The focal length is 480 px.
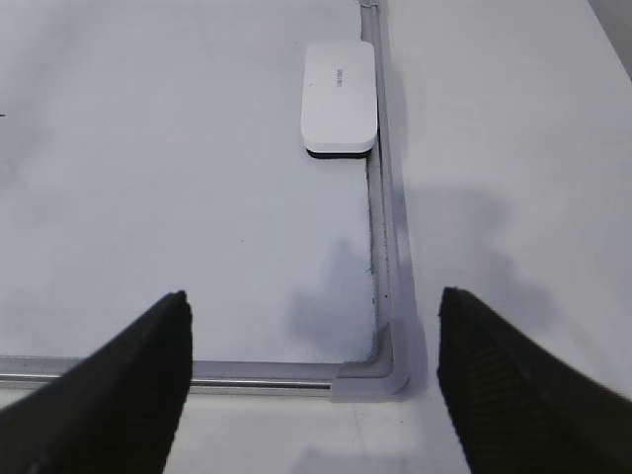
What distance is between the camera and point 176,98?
1.472 feet

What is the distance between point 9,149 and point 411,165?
13.38 inches

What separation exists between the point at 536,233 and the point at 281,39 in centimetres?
31.1

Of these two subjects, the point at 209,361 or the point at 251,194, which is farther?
the point at 251,194

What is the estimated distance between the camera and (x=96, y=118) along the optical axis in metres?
0.435

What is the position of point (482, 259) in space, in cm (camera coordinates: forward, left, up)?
(35.3, -11.9, -3.0)

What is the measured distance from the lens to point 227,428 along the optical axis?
0.290 m

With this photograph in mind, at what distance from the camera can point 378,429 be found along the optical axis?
0.289m

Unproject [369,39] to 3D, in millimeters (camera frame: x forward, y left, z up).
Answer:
(497, -53, 182)

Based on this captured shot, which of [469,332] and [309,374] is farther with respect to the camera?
[309,374]

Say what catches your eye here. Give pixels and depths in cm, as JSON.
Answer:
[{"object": "eraser", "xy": [339, 94], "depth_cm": 40.2}]

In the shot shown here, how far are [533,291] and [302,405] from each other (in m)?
0.176

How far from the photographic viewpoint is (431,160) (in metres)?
0.408

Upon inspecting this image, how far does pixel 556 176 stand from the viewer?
0.397m

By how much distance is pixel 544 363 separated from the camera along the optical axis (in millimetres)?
85

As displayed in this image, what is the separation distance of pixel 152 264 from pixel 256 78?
21.2 cm

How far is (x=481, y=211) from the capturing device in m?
0.378

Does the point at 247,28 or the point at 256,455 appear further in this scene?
the point at 247,28
